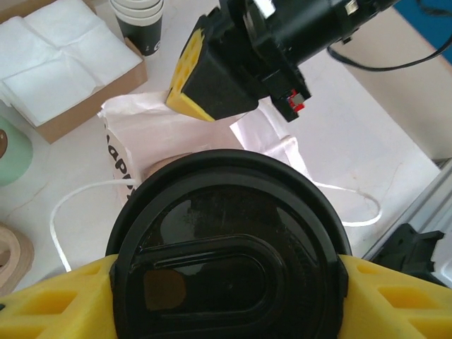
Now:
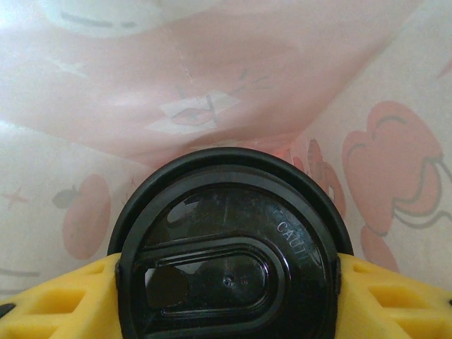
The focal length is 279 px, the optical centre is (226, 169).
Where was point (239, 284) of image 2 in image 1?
moved
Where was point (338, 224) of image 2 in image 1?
on the gripper
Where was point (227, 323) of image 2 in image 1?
moved
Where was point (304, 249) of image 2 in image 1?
moved
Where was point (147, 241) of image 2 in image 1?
moved
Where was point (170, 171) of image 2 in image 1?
moved
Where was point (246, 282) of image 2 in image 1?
moved
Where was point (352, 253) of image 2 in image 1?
on the gripper
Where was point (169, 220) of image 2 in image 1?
moved
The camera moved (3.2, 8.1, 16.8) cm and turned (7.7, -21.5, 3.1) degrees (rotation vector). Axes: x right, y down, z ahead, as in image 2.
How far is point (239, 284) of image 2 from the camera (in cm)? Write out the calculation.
Match in image 1: it moved, so can't triangulate
Depth by eye ≈ 8.6 cm
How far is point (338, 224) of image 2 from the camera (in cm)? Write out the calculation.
Match in image 1: it moves with the camera, so can't triangulate
Depth by eye ≈ 9.6 cm
